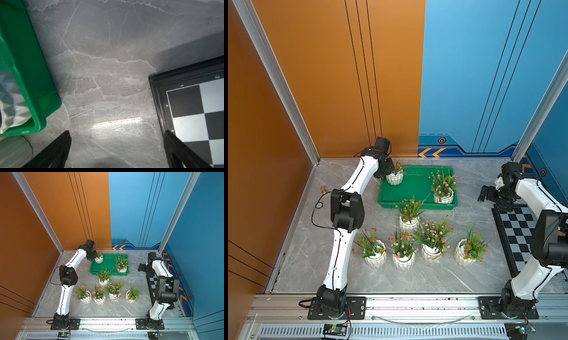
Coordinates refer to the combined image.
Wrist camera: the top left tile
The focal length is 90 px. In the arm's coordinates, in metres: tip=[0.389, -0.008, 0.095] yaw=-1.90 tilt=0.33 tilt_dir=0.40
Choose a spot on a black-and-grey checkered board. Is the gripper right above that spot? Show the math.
Black-and-grey checkered board: at (217, 109)
Spot straight below the gripper: (127, 101)
Gap right in the image ~ 0.110 m
Gap up in the image ~ 0.019 m, after correcting for the viewing angle (in raw pixels, the point is below the landing spot)
Image right, in the arm's axes = (cos(yaw), sin(yaw)) = (cos(-1.90), sin(-1.90)) = (-0.323, -0.946)
Image up, in the arm's axes = (-sin(yaw), cos(yaw)) = (0.946, -0.323)
Move = gap right * image right + gap up * image up = 0.110 * (-0.323, -0.946) + 0.019 * (0.946, -0.323) = (-0.018, -0.110) m
Goal = tip + move = (0.389, -0.008) + (-0.018, -0.110) = (0.371, -0.118) m
Length of the move = sqrt((-0.018)**2 + (-0.110)**2) = 0.111 m
Lined up (within 0.02 m)? 0.111 >= 0.02, so no
